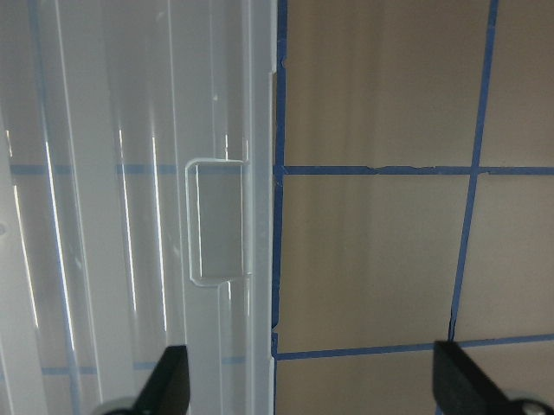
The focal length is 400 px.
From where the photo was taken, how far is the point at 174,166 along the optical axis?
1.431ft

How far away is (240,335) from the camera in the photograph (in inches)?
19.64

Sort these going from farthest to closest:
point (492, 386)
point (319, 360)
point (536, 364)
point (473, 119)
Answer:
point (536, 364), point (319, 360), point (473, 119), point (492, 386)

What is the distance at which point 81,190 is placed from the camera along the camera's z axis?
1.406 ft

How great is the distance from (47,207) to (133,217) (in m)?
0.089

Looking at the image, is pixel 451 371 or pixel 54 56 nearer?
pixel 451 371

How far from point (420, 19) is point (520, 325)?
0.429 metres

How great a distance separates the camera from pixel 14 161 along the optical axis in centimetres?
41.2

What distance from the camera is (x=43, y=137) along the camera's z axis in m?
0.410

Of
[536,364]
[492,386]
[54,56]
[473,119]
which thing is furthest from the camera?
[536,364]

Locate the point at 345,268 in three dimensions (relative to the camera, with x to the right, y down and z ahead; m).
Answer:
(0.083, 0.075, 0.497)

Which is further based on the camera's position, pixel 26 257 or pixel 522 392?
pixel 522 392

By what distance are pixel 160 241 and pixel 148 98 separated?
15.6 centimetres

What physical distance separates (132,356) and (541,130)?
1.859 ft

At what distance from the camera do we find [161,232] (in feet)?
1.483

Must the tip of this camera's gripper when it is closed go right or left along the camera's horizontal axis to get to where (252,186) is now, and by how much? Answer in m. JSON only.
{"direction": "left", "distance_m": 0.042}

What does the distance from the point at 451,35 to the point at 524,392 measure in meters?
0.515

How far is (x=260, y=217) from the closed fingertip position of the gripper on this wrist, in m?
0.310

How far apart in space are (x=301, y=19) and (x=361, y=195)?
0.671ft

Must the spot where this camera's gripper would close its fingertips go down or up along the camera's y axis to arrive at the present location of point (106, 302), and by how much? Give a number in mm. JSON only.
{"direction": "down", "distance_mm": 51}

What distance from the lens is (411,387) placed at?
557 millimetres

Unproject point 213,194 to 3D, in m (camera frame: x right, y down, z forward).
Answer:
(-0.073, -0.015, 0.450)

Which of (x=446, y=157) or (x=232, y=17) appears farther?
(x=446, y=157)

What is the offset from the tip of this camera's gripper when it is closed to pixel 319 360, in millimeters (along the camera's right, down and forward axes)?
(42, 141, 364)

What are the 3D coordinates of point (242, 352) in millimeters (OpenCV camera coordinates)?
(-45, 182, 505)

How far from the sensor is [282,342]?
0.510m

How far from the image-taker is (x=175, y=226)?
45.3 cm
